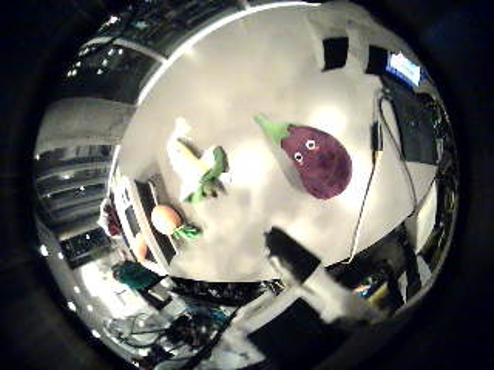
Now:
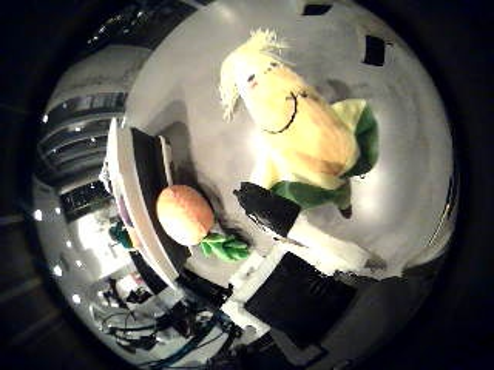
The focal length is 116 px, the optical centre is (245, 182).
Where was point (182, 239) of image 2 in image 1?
[164, 231]
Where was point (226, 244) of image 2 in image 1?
[185, 230]
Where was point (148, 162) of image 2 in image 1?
[145, 196]
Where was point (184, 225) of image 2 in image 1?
[164, 221]
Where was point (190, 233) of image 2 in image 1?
[168, 227]
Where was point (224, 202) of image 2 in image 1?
[184, 210]
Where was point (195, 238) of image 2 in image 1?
[171, 230]
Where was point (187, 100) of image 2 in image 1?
[159, 161]
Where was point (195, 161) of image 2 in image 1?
[168, 192]
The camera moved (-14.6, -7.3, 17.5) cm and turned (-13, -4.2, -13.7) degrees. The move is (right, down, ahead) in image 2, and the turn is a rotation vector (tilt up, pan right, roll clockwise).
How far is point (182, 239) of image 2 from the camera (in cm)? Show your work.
Match in image 1: (164, 231)
Lens distortion: too large to triangulate
Depth ≈ 14.9 cm
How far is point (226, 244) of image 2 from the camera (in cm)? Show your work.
Match in image 1: (185, 230)
Lens distortion: too large to triangulate
Depth ≈ 17.1 cm
